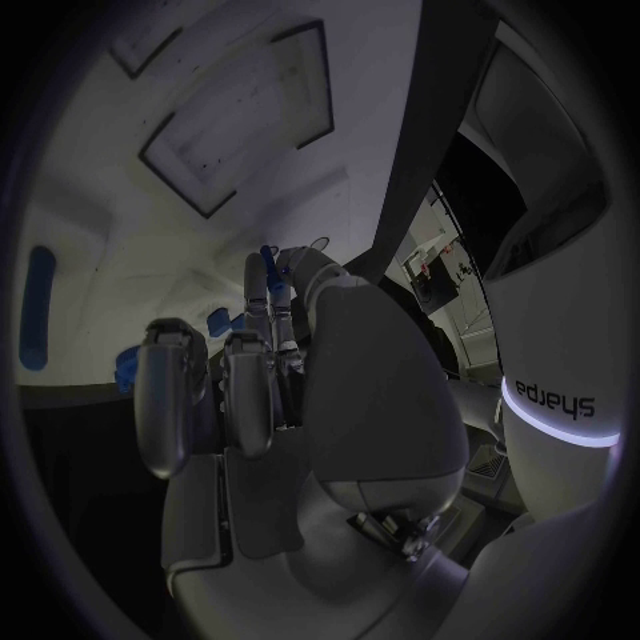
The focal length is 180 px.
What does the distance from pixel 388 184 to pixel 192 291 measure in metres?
0.192

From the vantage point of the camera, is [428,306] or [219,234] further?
[428,306]

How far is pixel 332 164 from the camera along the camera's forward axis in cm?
10.1

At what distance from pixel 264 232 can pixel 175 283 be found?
74mm

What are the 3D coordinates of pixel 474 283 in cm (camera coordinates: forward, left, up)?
(268.6, -311.9, 56.6)

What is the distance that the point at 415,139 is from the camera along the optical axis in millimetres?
106

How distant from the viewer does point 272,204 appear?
105 millimetres

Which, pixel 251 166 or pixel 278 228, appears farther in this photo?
pixel 278 228

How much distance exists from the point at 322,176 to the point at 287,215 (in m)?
0.032

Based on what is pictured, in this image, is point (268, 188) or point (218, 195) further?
point (268, 188)

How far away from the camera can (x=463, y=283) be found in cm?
286.7

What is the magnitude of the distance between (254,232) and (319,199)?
4.9 cm

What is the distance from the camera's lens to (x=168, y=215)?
2.70 inches

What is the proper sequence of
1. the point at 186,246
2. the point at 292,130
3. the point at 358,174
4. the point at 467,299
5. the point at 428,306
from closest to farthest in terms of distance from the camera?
the point at 292,130 → the point at 186,246 → the point at 358,174 → the point at 428,306 → the point at 467,299

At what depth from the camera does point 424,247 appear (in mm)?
1449

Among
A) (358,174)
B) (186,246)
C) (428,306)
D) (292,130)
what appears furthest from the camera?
(428,306)

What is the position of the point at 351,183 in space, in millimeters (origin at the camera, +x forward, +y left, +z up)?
(124, -28, 86)

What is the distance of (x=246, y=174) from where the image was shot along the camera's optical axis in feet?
0.207

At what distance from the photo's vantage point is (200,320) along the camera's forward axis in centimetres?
16.1

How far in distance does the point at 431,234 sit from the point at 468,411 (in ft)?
4.975

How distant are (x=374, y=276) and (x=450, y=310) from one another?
390.8 centimetres

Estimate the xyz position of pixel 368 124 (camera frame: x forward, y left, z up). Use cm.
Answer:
(8.3, -3.3, 9.7)

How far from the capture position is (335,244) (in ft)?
0.604
